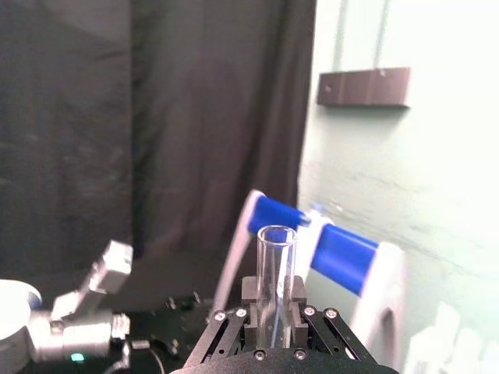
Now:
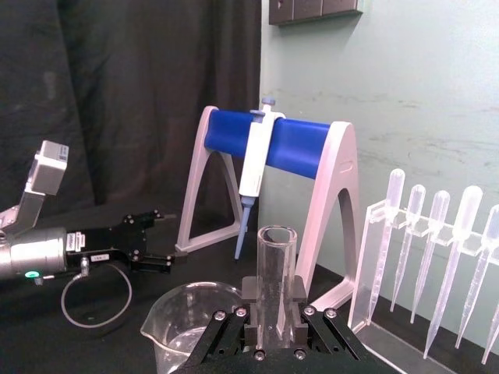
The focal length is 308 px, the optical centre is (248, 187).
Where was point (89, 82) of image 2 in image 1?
[145, 147]
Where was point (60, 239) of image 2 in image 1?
[107, 323]
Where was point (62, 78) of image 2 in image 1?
[123, 144]
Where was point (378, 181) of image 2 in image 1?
[417, 272]
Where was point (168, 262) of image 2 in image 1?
hidden
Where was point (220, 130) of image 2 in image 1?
[265, 218]
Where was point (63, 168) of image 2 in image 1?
[126, 272]
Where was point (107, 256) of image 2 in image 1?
[147, 343]
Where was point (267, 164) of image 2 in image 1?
[312, 266]
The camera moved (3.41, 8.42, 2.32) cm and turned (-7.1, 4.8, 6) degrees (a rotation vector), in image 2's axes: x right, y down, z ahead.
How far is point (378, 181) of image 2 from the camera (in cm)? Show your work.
In image 1: (417, 272)
Lens distortion: small
Without the rotation = (417, 272) rotated by (7.1, -4.8, -6) degrees = (387, 214)
Disparity in y = 214 - 181 = 33 px
Pixels from centre = 214 - 187 = 27 px
Depth = (focal length × move down - pixels from centre × move ahead) / disparity = (308 × 8.42 - 27 × 2.32) / 33 = (2593.36 - 62.64) / 33 = 2530.72 / 33 = 76.7 cm
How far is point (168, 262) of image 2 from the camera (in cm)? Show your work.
In image 1: hidden, so can't triangulate
Depth ≈ 41.2 cm
